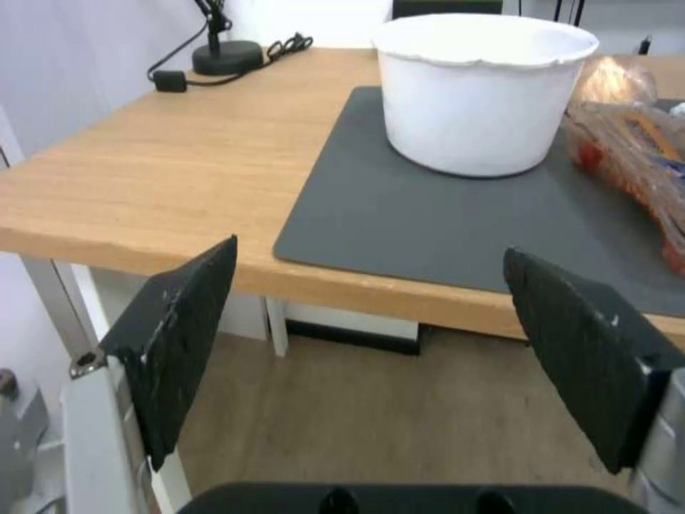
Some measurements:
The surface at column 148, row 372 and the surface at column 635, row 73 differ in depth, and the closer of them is the surface at column 148, row 372.
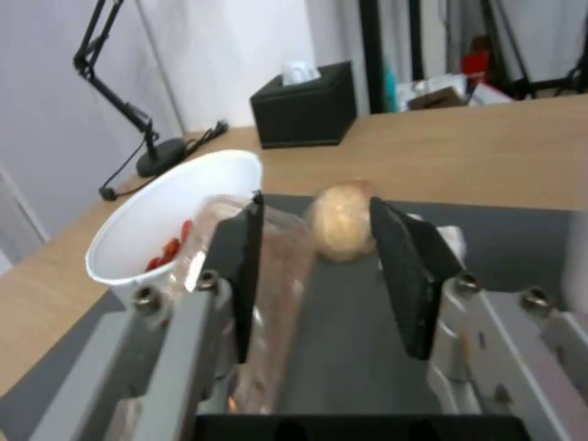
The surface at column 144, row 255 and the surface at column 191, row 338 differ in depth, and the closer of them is the surface at column 191, row 338.
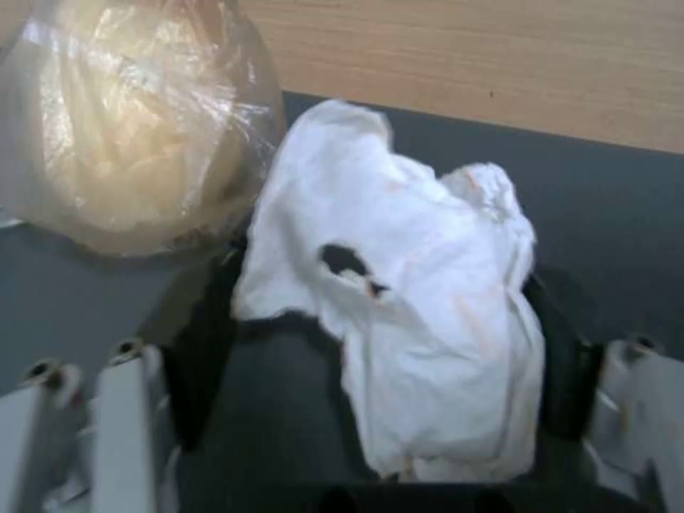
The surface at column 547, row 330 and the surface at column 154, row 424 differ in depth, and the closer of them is the surface at column 154, row 424.
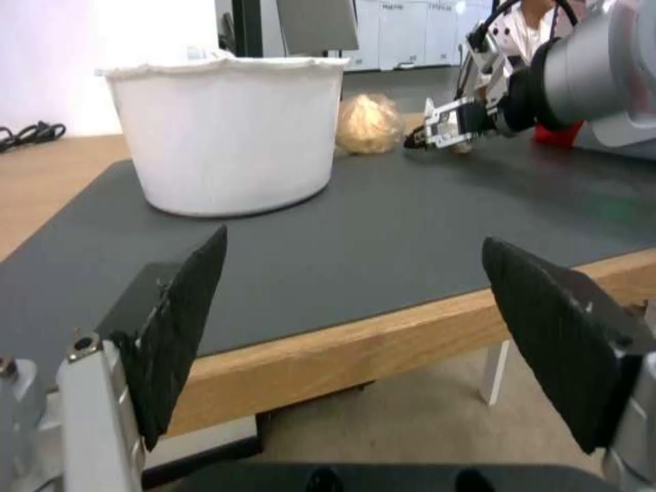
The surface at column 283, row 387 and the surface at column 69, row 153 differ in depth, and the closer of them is the surface at column 283, row 387.
